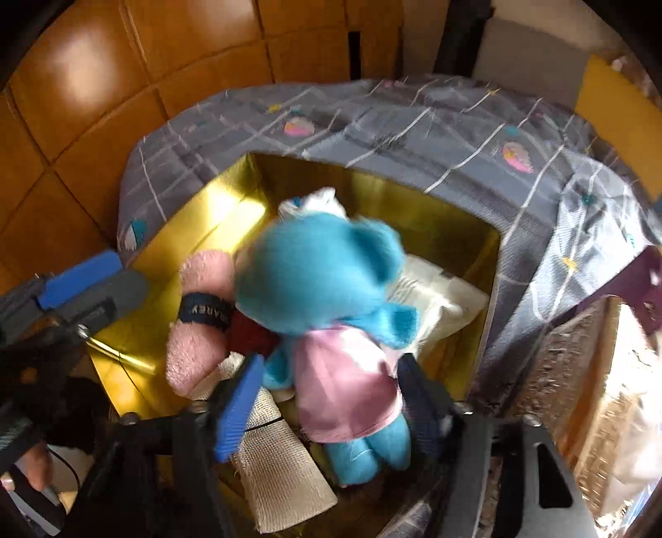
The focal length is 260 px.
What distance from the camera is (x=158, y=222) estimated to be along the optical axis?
29.3 cm

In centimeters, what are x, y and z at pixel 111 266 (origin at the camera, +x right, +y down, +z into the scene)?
(-12.6, -1.3, 10.7)

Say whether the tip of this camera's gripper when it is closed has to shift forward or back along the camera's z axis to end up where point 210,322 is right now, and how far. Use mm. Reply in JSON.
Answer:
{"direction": "forward", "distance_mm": 36}

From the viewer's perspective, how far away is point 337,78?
31.31 inches

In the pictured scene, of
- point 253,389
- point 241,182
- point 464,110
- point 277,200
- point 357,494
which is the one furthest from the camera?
point 464,110

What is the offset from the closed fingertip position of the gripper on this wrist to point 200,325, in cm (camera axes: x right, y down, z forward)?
(-9.0, -1.1, 3.0)

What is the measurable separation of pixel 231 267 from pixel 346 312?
0.398 ft

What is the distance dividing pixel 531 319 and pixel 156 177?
587mm

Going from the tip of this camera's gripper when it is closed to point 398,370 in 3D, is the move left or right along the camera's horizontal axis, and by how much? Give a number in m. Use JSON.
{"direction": "right", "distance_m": 0.030}

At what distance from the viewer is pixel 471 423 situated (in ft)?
0.20

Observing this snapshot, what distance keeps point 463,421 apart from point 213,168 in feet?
1.39

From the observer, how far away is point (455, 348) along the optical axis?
167 mm

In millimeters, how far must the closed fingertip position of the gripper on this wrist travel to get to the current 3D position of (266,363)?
37

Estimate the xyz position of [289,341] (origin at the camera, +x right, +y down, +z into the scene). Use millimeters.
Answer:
(-20, 27, 131)

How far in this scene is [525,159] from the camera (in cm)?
28.3

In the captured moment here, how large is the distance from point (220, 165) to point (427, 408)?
0.41 metres

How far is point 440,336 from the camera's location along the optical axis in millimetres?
160

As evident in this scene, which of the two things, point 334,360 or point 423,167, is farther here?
point 423,167

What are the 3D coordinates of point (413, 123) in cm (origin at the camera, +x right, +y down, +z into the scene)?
(13.3, -26.1, 32.1)

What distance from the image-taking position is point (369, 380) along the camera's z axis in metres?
0.11

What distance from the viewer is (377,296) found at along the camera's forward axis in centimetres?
11.6

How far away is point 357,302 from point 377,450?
0.08 m

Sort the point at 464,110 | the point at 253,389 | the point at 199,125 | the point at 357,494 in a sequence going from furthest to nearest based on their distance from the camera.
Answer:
the point at 199,125, the point at 464,110, the point at 357,494, the point at 253,389

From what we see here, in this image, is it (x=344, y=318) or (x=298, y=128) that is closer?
(x=344, y=318)

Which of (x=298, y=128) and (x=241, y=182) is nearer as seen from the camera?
(x=241, y=182)

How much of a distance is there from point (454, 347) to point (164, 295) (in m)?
0.28

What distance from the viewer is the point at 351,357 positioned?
0.11 meters
